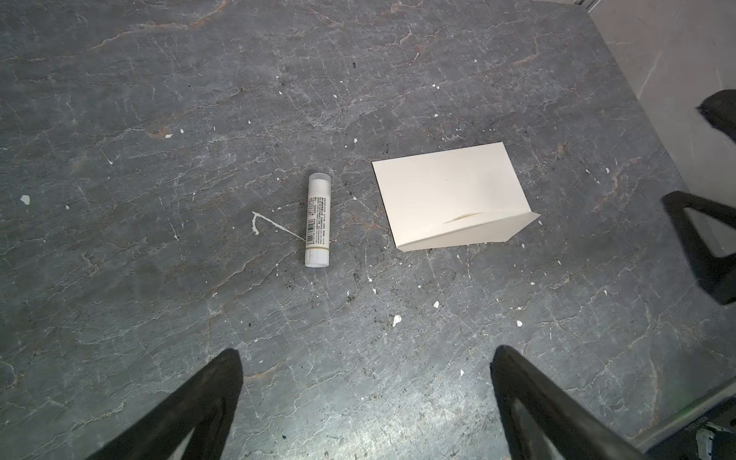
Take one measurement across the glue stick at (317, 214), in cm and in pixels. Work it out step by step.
Real size ≈ 9.9 cm
Edge pixels: (316, 267), (318, 173)
Size in the image = √((318 − 316)² + (267 − 173)²) = 94 px
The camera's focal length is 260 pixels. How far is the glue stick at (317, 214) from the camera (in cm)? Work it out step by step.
Distance = focal length × real size / size in the image = 260 × 9.9 / 94 = 27.4 cm
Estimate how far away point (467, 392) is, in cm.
28.1
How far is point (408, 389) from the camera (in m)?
0.268
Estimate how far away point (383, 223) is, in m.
0.318
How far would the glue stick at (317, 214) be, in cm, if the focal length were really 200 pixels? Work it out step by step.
Distance = focal length × real size / size in the image = 200 × 9.9 / 94 = 21.1 cm
